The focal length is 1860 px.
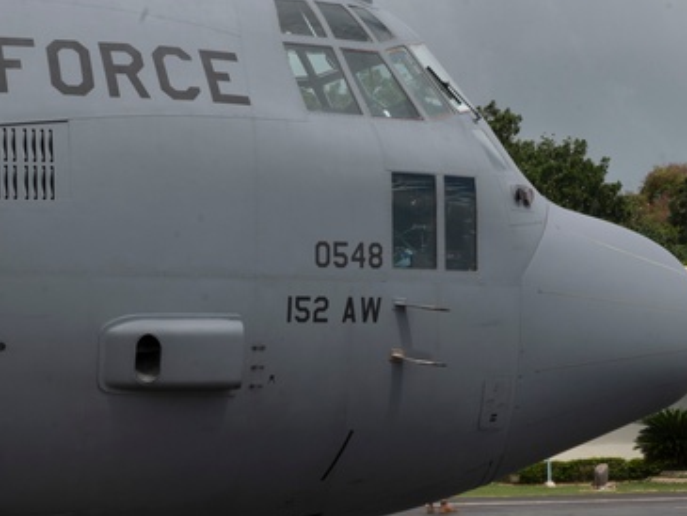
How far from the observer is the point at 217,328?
12.2 m

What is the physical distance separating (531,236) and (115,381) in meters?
3.25

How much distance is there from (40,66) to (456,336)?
3.32m

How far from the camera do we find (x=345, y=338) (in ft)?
41.5

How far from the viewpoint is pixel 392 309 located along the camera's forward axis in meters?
12.8

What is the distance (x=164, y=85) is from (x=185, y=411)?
2126 millimetres

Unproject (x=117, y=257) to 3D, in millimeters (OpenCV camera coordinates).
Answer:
(-1419, -4, 12060)

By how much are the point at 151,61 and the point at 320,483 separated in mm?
3101

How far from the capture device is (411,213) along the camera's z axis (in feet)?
42.6

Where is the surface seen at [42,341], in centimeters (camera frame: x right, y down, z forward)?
(-186, 52, 1186)

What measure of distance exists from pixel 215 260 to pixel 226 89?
1.17 m

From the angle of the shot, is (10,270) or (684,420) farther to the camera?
(684,420)

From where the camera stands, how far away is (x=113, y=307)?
12047 mm

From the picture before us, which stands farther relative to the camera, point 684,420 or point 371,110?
point 684,420

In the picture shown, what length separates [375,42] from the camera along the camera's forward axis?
527 inches

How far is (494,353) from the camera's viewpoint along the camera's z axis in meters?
13.1

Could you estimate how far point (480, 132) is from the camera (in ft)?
44.9

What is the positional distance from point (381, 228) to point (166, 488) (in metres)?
2.26

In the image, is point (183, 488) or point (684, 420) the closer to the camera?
point (183, 488)

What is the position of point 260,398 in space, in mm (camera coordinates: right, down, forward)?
(-543, 929, 12462)

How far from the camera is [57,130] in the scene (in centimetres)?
1203
